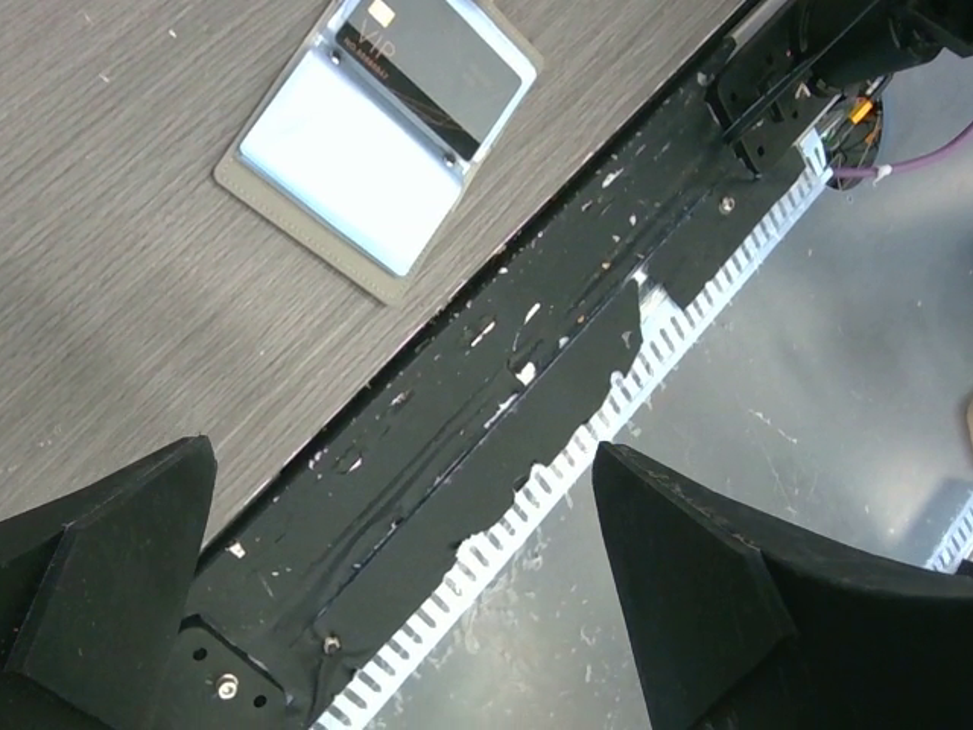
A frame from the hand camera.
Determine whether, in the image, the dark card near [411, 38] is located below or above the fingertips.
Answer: In the image, the dark card near [411, 38] is above the fingertips.
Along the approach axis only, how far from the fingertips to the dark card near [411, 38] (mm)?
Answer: Along where the gripper points, the separation between its tips and the dark card near [411, 38] is 234 mm.
